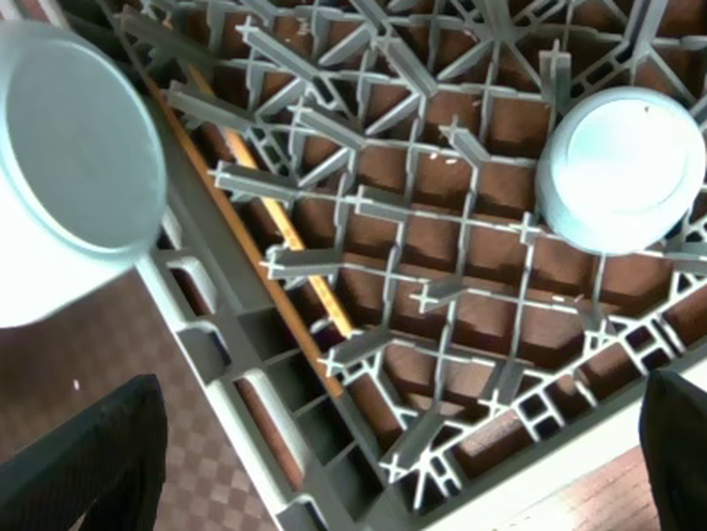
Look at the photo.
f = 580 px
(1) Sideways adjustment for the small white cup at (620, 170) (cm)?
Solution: Maybe 8.0 cm to the right.
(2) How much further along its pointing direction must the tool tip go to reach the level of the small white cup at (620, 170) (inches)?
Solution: 5.3 in ahead.
